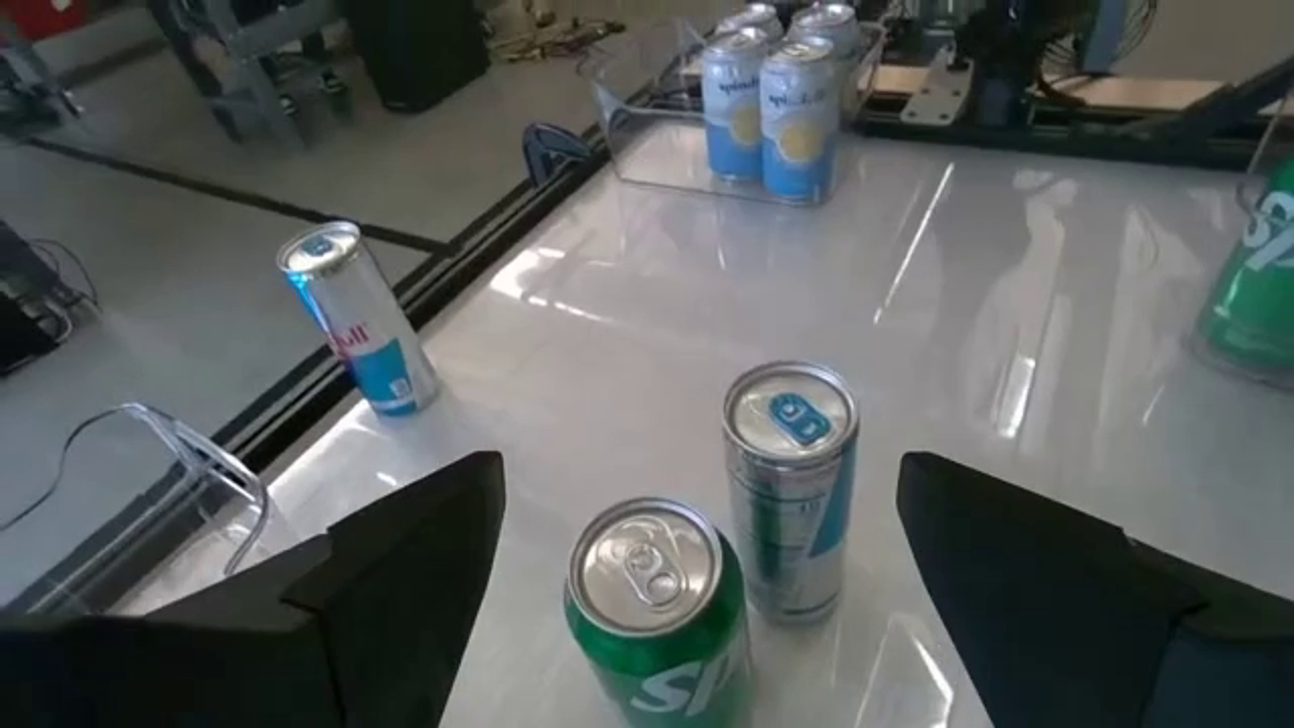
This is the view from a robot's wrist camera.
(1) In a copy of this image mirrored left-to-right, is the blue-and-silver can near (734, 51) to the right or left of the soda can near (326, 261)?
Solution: left
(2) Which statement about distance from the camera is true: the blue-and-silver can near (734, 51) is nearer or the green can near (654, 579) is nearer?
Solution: the green can is nearer
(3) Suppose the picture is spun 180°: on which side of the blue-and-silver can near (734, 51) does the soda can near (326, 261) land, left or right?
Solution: right
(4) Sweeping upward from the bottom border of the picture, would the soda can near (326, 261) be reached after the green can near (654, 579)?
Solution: yes
